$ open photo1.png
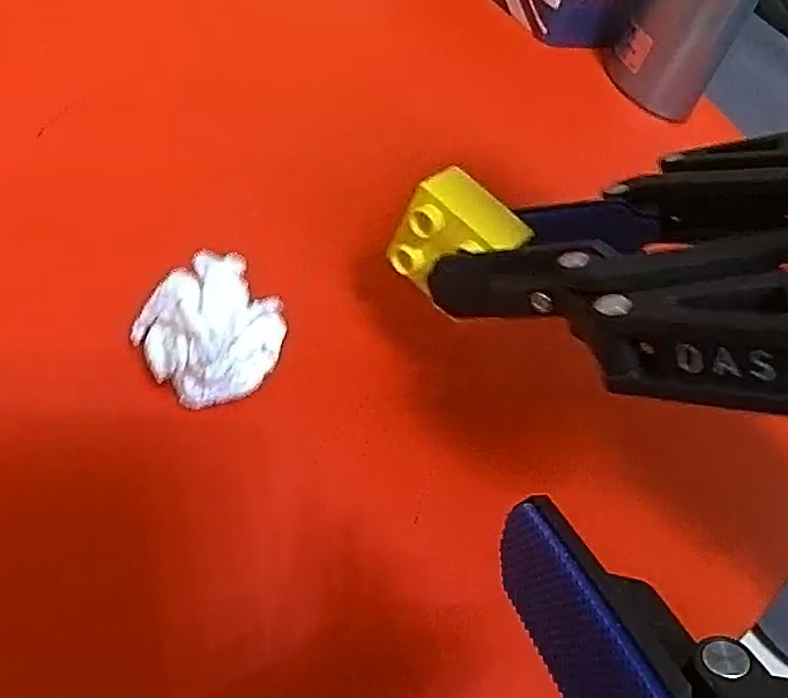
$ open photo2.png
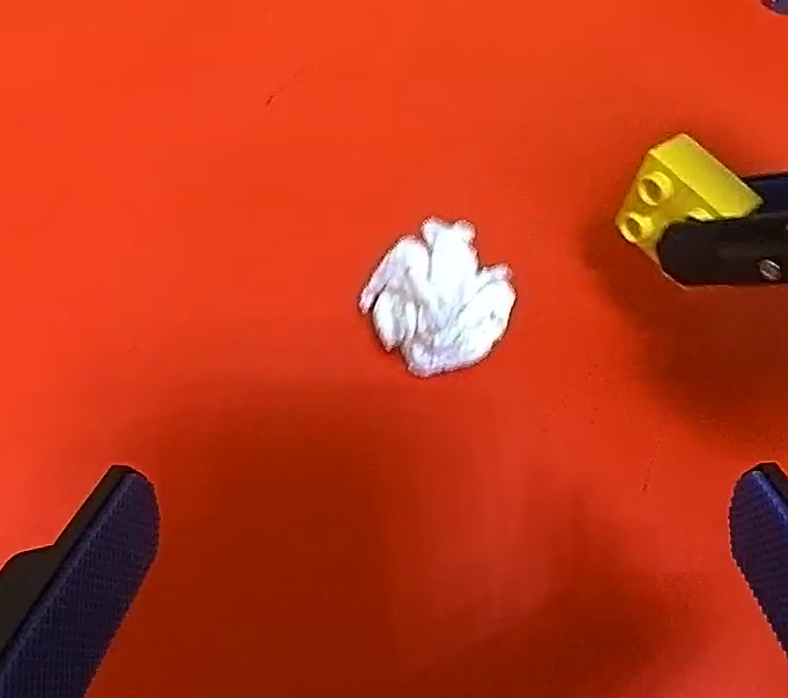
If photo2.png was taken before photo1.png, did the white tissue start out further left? no
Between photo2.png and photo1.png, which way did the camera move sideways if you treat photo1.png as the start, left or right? left
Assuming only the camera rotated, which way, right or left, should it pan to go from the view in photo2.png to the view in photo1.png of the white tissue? right
